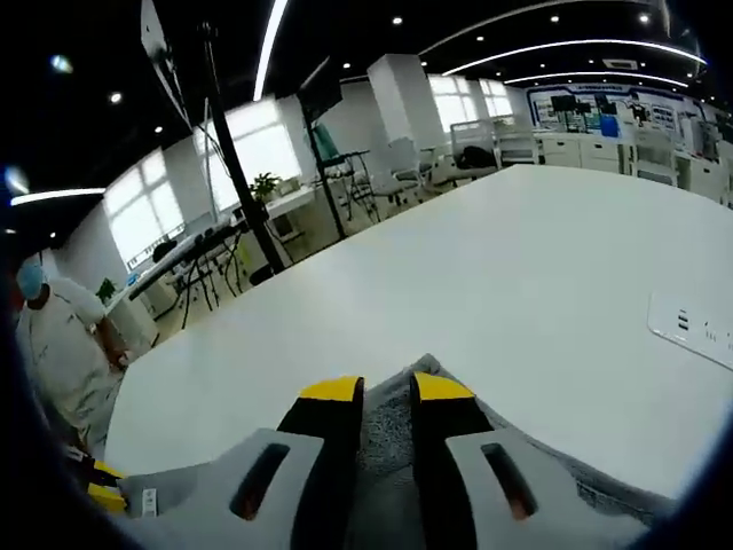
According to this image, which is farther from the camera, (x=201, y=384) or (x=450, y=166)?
(x=450, y=166)

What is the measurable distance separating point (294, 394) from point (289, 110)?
483.1 cm

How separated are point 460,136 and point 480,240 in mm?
2554

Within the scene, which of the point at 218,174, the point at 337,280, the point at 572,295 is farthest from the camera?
the point at 218,174

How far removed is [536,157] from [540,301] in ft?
8.143

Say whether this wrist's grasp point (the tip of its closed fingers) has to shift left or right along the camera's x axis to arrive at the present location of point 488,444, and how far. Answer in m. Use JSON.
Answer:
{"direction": "right", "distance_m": 0.022}

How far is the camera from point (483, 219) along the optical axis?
34.6 centimetres

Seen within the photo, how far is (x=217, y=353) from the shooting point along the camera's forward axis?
0.232 meters

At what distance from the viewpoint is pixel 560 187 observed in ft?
1.255

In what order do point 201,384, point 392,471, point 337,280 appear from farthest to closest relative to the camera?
point 337,280 → point 201,384 → point 392,471

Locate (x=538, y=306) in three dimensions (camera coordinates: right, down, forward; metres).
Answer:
(0.129, 0.031, 0.164)

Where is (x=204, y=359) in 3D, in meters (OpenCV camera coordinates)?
(-0.216, 0.113, 0.228)

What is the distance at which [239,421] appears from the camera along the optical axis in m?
0.141

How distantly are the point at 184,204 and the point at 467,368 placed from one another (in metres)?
4.782

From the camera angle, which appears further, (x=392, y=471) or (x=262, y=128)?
(x=262, y=128)

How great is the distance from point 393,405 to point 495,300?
121 millimetres

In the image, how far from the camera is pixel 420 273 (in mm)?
263

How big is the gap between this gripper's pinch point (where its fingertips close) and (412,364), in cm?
3.3

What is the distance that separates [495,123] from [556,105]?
335.5 centimetres

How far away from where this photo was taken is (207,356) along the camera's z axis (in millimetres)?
230

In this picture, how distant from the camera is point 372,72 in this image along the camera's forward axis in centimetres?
334.9

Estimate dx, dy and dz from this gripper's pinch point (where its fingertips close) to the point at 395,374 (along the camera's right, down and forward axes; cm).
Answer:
(0.0, 1.8, 2.9)

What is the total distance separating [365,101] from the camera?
13.020 ft

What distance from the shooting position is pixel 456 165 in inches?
86.54

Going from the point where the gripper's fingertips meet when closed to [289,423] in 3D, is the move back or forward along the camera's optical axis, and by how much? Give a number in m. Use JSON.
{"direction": "back", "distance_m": 0.062}

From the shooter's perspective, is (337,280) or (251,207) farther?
(251,207)

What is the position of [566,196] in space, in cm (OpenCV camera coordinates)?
(34.7, -13.2, 33.5)
